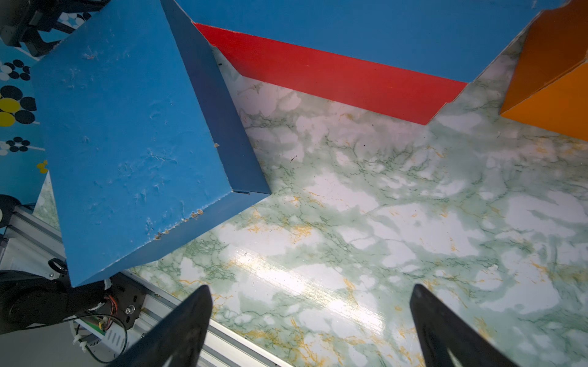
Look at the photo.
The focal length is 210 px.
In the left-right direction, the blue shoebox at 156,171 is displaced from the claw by 6.4 inches to the left.
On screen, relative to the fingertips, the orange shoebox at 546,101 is higher.
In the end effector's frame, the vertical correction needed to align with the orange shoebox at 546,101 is 2.3 inches up.
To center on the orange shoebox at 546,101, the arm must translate right.
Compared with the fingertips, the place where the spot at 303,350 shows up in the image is lower.
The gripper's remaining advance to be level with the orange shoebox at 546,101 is 7.2 inches.
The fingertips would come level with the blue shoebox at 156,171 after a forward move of 5.4 inches.
